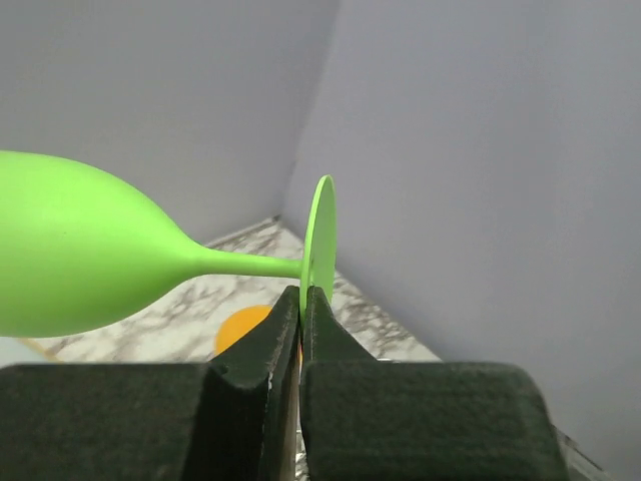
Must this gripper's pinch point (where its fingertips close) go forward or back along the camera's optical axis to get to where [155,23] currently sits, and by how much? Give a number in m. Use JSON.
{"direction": "forward", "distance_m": 0.358}

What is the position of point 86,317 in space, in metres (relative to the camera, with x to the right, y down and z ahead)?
(-0.077, 0.023, 0.126)

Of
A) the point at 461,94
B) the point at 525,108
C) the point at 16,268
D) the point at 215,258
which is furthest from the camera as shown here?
the point at 461,94

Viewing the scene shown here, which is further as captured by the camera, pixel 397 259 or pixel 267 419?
pixel 397 259

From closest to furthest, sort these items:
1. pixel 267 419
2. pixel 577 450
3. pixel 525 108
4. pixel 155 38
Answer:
pixel 267 419, pixel 155 38, pixel 525 108, pixel 577 450

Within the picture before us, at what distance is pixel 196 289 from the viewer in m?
0.787

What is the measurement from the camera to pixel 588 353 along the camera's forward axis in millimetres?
684

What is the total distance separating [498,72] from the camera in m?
0.618

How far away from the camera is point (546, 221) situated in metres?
0.652

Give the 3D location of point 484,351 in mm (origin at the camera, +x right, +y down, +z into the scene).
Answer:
(335, 221, 816)

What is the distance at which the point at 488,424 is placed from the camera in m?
0.031

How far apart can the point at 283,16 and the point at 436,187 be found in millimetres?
411

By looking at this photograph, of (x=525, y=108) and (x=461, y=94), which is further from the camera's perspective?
(x=461, y=94)

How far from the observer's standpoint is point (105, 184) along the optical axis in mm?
131

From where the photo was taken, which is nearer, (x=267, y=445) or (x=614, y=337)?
(x=267, y=445)

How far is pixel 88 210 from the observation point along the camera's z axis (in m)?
0.121

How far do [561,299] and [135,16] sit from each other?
77.8cm

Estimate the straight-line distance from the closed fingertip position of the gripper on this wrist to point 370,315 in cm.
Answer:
74.8

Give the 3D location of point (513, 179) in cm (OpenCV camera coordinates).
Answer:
(32.2, -11.1, 66.2)

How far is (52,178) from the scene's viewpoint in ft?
0.396

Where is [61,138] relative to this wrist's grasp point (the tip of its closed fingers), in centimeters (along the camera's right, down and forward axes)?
(-34.2, -16.1, 36.8)

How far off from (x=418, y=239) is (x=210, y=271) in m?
0.727

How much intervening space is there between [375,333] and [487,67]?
1.778 feet

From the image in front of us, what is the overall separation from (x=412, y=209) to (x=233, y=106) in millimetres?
402

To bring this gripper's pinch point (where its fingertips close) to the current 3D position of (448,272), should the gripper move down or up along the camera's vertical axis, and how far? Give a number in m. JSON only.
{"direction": "down", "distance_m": 0.036}

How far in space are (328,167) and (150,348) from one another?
532 millimetres

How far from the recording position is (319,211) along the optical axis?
0.501 feet
